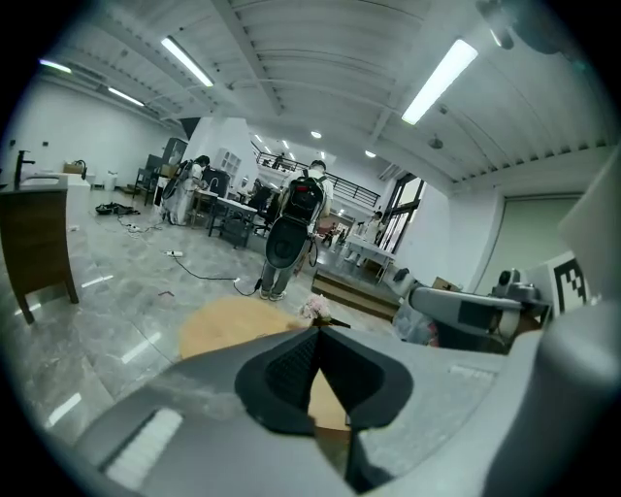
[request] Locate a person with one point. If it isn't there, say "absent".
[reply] (280, 279)
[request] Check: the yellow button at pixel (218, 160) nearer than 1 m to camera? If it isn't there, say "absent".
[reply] absent
